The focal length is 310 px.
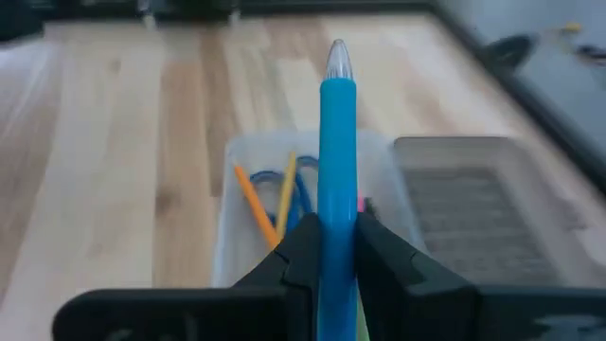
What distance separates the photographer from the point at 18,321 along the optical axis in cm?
18.6

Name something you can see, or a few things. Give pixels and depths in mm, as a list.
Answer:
- blue pen (337,170): 101 mm
- orange pencil (253,206): 216 mm

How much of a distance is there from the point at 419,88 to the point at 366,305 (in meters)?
0.341

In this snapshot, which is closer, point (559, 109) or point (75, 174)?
point (75, 174)

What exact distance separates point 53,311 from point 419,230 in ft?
0.851

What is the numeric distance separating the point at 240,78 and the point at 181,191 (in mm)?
156

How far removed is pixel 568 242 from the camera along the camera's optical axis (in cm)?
23.6

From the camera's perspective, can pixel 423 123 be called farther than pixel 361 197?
Yes

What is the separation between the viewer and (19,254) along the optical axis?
0.687 feet

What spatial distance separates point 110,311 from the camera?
0.036m

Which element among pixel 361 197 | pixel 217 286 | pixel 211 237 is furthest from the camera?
pixel 361 197

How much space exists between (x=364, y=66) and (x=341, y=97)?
301 millimetres

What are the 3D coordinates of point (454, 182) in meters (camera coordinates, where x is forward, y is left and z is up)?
(0.279, -0.135, -0.009)

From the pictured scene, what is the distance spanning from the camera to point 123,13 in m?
0.386

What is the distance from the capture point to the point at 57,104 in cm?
29.4

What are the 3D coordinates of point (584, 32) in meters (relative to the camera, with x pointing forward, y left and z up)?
(2.416, -2.209, 1.108)

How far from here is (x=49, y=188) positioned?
0.241 m

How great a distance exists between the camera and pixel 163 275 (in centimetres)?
21.1
